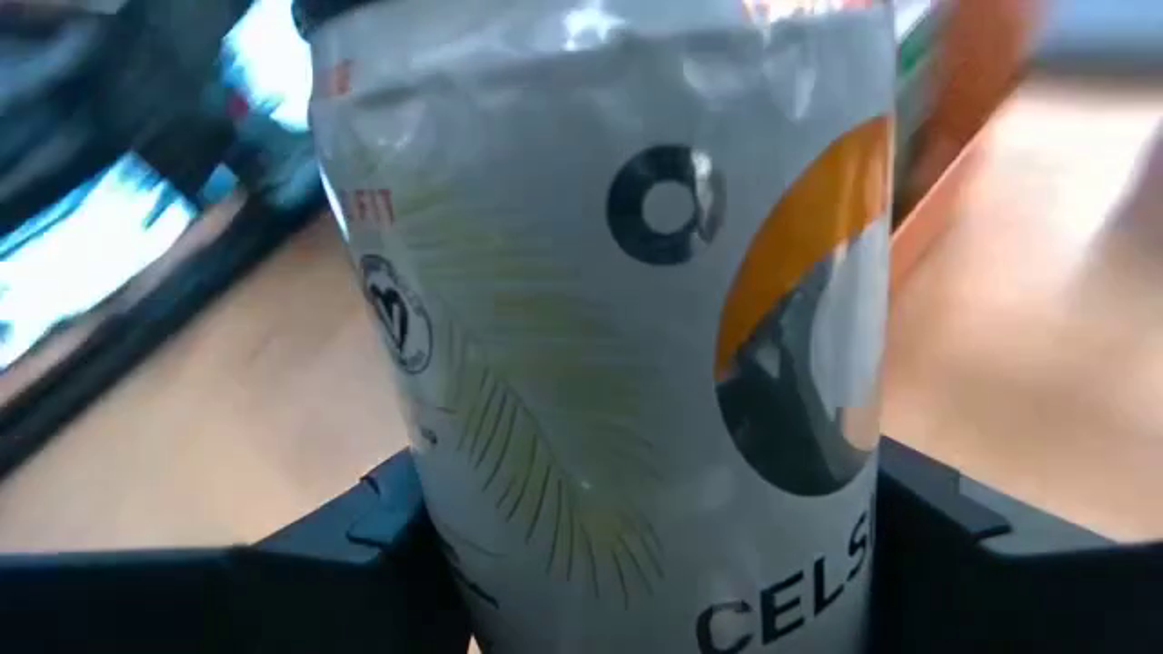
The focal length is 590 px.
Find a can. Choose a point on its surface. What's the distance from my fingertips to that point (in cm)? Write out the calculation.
Where the fingertips would meet: at (651, 428), depth ≈ 10.9 cm
Can: at (607, 162), depth ≈ 5.1 cm
Forward = object depth - fingertip depth = 5.1 - 10.9 = -5.8 cm
Right of the fingertips ≈ -0.9 cm
Down from the fingertips ≈ -3.3 cm
Straight-line distance = √(forward² + right² + down²) = √((-5.8)² + (-0.9)² + (-3.3)²) = 6.7 cm
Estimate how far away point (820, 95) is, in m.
0.054
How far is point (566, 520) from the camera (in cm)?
6.2
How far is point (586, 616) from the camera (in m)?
0.065
